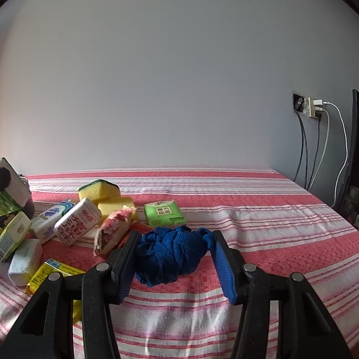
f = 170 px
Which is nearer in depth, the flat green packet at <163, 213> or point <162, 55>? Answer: flat green packet at <163, 213>
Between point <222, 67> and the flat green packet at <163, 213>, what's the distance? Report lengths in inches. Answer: 19.4
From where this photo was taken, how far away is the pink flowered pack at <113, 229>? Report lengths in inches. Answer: 6.2
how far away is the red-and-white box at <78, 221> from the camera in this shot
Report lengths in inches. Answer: 6.9
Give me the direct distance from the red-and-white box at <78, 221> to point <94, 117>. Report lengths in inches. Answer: 17.2
